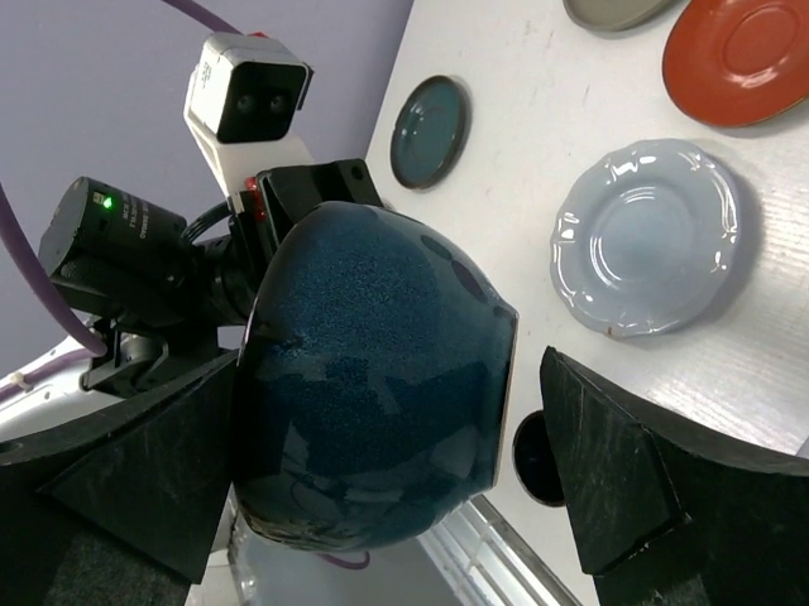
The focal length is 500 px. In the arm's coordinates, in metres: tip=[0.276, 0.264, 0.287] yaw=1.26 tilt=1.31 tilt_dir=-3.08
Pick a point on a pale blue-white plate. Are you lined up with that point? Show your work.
Pale blue-white plate: pixel (645, 240)
Spot straight below the gripper: (767, 393)
Gap right in the picture ~ -0.061 m
Gap up in the picture ~ 0.117 m
Picture right, in the arm's axes = (cos(yaw), sin(yaw)) = (cos(1.26), sin(1.26)) = (0.306, 0.952)
Picture up, in the arm's axes = (-sin(yaw), cos(yaw)) = (-0.952, 0.306)
Move = gap right * picture right + gap up * picture up = -0.061 * (0.306, 0.952) + 0.117 * (-0.952, 0.306) = (-0.130, -0.022) m
New position = tip + move = (0.276, 0.264) + (-0.130, -0.022) = (0.146, 0.242) m
Distance to move = sqrt((-0.130)**2 + (-0.022)**2) = 0.132 m
Lined up (within 0.02 m)? 0.132 >= 0.02, so no
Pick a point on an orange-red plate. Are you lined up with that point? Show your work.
Orange-red plate: pixel (740, 57)
Spot straight below the gripper: (767, 393)
Gap right in the picture ~ 0.022 m, after correcting for the viewing angle (in raw pixels, the point is left of the landing spot)
Gap up in the picture ~ 0.222 m
Picture right, in the arm's axes = (cos(yaw), sin(yaw)) = (cos(1.26), sin(1.26)) = (0.306, 0.952)
Picture up, in the arm's axes = (-sin(yaw), cos(yaw)) = (-0.952, 0.306)
Move = gap right * picture right + gap up * picture up = 0.022 * (0.306, 0.952) + 0.222 * (-0.952, 0.306) = (-0.205, 0.089) m
New position = tip + move = (0.276, 0.264) + (-0.205, 0.089) = (0.071, 0.353) m
Distance to move = sqrt((-0.205)**2 + 0.089**2) = 0.223 m
Lined up (within 0.02 m)? 0.223 >= 0.02, so no
